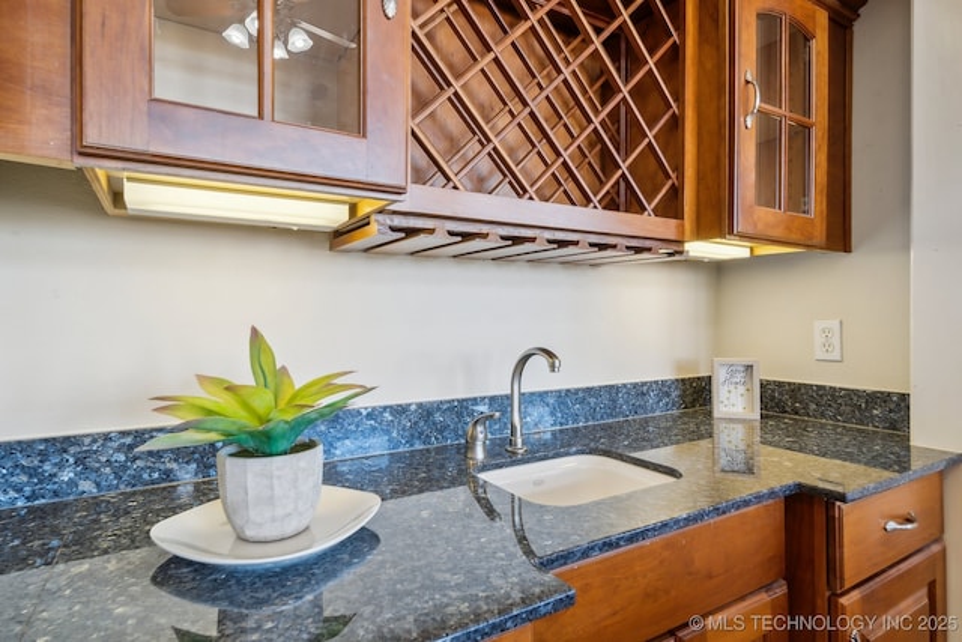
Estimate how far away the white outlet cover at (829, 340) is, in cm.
153.2
